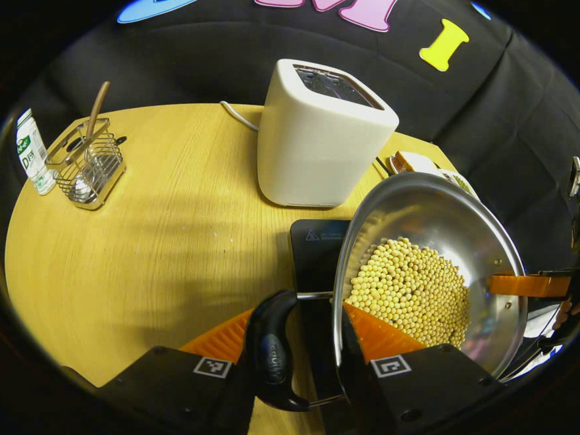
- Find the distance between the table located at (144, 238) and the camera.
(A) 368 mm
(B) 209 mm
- B
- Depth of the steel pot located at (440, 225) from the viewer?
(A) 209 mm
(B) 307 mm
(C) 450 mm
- A
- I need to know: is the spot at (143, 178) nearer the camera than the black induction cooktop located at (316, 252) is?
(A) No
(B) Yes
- A
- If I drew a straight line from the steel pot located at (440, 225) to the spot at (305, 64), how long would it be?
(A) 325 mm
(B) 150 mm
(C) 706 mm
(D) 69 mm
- A
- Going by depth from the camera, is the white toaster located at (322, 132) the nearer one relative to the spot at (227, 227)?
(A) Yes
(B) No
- A
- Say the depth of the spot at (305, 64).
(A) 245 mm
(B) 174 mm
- A
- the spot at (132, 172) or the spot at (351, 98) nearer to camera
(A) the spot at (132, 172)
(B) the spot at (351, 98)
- B
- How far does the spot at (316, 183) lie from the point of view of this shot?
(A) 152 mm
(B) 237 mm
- B
